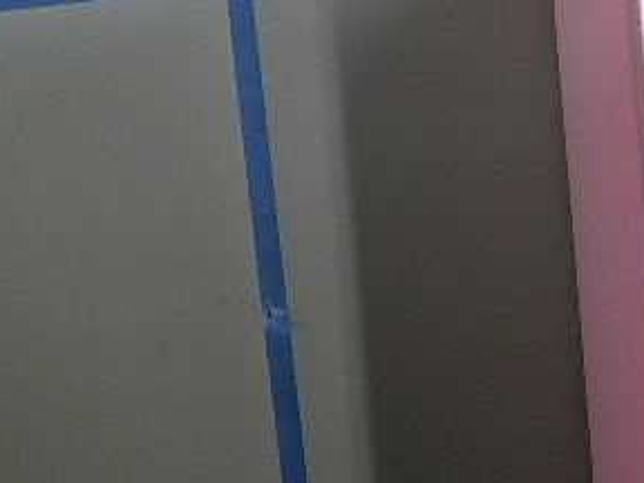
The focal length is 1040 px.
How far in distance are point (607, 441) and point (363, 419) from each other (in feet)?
0.291

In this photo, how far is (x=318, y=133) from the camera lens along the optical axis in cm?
40.7

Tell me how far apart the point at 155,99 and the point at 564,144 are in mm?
160

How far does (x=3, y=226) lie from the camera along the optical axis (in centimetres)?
39.7

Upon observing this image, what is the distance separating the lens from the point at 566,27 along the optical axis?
1.297ft

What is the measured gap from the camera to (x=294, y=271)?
0.408 meters

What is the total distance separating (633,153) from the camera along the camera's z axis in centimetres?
33.2

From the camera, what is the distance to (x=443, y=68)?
0.409 metres

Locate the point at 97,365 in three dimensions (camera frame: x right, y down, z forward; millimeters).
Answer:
(-88, 49, 403)

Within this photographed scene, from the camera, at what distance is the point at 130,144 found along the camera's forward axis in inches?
15.75

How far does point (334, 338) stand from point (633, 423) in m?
0.112

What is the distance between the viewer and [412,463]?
1.366 feet

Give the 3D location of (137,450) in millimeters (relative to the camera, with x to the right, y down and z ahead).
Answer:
(-72, 82, 406)

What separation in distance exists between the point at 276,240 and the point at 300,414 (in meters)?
0.069

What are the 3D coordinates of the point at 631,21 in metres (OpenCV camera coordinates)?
(0.092, -0.066, 0.321)

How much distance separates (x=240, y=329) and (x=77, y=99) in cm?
11.0

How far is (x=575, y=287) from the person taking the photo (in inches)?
16.48

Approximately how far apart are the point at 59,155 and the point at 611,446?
232 millimetres
